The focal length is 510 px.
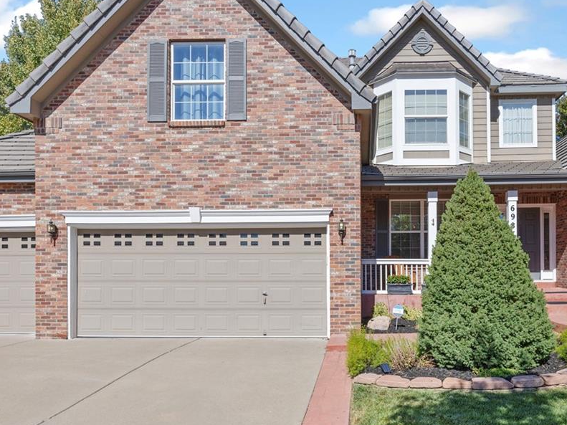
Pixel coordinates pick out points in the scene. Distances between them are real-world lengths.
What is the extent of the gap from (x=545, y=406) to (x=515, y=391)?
0.64 m

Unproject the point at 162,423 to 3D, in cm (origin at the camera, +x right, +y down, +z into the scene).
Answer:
(-124, 223, 532)

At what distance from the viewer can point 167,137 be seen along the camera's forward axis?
11.0 meters

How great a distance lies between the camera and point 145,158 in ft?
36.3

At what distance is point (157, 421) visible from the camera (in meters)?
5.40

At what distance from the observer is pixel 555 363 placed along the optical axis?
21.1 feet

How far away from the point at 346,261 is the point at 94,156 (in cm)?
559

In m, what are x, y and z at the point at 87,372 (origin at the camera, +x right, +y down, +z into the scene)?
(-2.87, 2.43, 7.83)

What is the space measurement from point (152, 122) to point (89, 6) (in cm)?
1443

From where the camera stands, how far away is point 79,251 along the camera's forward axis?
11.2 m

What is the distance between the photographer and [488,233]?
22.0ft

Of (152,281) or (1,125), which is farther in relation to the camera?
(1,125)

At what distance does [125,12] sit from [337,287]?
6.96 metres

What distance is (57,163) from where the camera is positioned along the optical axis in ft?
37.2

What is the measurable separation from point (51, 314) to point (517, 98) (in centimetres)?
1385

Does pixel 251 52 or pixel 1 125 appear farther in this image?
pixel 1 125

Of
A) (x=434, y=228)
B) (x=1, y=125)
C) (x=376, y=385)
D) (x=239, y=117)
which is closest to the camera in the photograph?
(x=376, y=385)

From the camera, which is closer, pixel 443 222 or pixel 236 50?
pixel 443 222

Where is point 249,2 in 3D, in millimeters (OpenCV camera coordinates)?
(-596, -4211, 11103)

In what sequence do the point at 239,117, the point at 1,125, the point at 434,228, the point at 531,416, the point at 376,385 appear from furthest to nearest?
the point at 1,125 > the point at 434,228 > the point at 239,117 > the point at 376,385 > the point at 531,416

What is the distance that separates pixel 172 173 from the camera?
1094 cm

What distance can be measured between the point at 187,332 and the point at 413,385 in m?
5.92

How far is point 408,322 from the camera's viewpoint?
10.1 m
